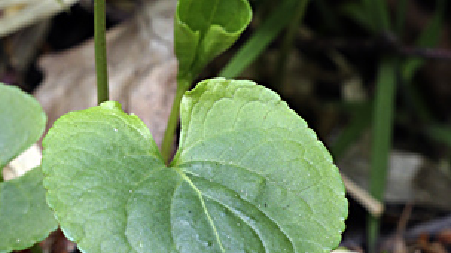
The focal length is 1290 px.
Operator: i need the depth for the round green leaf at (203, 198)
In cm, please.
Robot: 18.2 centimeters
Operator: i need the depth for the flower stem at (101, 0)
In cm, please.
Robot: 19.5 centimeters
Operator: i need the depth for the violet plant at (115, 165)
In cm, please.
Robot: 18.4 centimeters
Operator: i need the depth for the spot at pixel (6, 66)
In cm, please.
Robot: 27.1 centimeters
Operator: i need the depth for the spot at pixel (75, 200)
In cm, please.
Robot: 17.8 centimeters
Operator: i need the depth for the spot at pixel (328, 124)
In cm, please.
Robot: 27.6 centimeters
